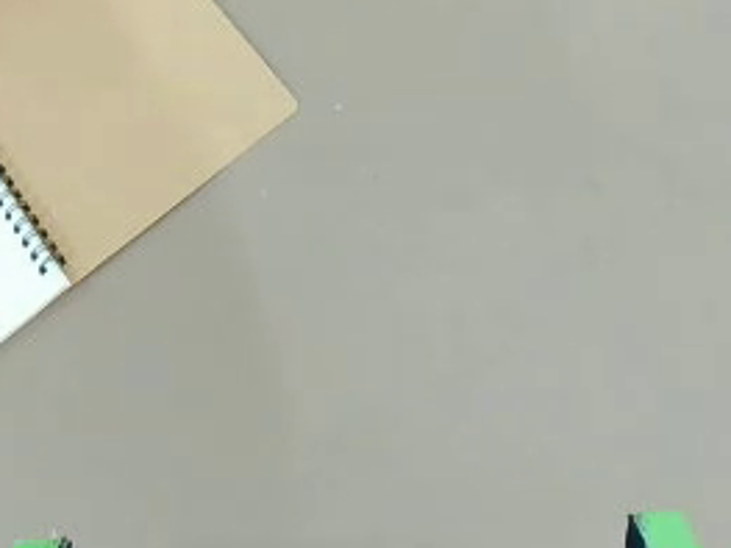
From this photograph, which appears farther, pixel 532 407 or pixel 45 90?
pixel 45 90

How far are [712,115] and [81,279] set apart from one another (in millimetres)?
303

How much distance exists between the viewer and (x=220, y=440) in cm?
43.9

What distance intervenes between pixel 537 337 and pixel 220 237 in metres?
0.15

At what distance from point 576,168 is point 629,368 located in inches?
3.61

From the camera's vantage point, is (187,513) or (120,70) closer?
(187,513)

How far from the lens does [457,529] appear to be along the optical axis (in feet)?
1.39

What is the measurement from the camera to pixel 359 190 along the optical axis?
45.3 centimetres

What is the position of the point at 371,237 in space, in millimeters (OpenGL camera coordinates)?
(3, 16, -449)

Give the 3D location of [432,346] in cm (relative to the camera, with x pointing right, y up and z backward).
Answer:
(2.9, -3.1, -43.8)

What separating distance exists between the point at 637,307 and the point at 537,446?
0.07 meters

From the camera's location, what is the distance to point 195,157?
462mm

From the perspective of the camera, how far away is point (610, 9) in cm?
45.7

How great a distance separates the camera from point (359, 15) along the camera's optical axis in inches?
18.43

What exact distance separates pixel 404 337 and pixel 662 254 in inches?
4.75

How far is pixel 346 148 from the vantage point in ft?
1.50

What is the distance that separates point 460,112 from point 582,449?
16.0 cm

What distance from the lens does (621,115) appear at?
0.45 m

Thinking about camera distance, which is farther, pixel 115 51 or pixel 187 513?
pixel 115 51

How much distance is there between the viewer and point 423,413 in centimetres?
43.3

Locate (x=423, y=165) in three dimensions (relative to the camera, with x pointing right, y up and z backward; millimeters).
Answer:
(27, 49, -452)
